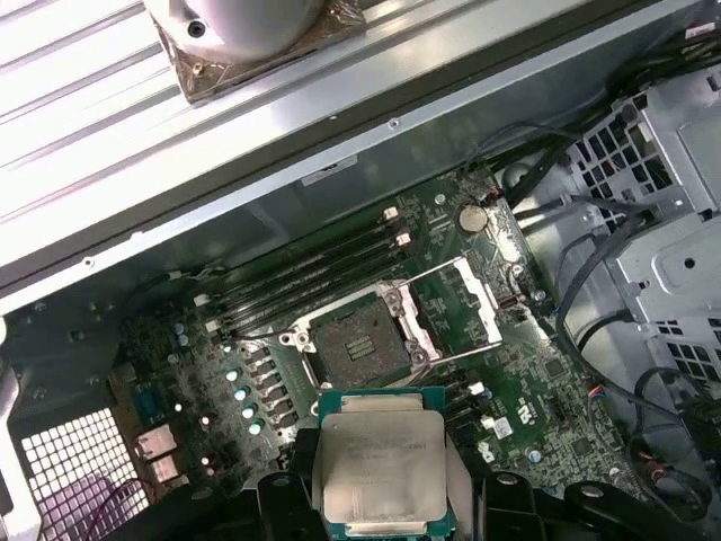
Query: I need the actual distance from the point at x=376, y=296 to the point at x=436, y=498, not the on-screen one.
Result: roughly 0.182 metres
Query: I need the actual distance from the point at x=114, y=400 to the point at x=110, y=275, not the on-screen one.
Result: roughly 0.108 metres
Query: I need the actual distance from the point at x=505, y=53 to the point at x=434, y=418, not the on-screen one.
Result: roughly 0.149 metres
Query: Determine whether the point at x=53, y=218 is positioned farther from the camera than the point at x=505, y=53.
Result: yes
